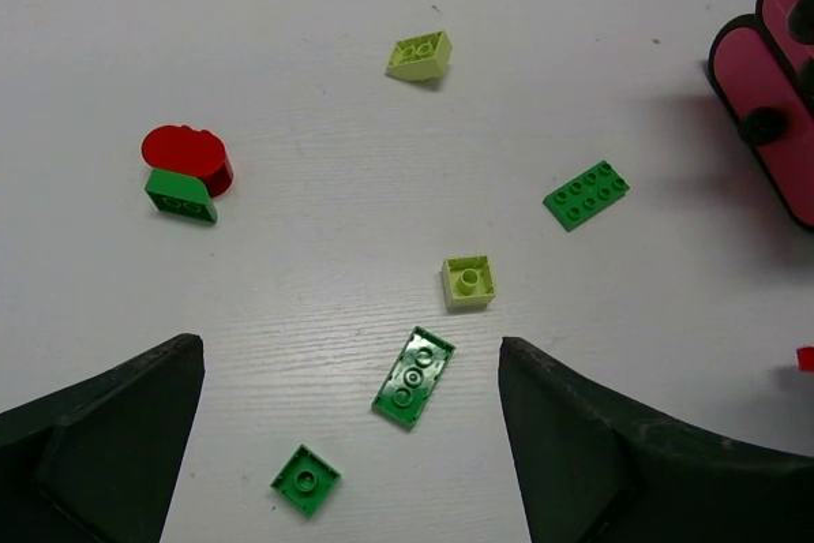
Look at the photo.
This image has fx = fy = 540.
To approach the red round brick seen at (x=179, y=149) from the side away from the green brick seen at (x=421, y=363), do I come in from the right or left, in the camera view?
Left
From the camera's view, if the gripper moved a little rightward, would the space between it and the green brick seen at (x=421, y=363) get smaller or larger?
Smaller
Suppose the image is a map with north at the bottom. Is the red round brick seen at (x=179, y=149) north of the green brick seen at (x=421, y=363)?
No
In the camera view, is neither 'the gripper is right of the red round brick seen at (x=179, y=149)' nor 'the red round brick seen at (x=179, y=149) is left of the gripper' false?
Yes
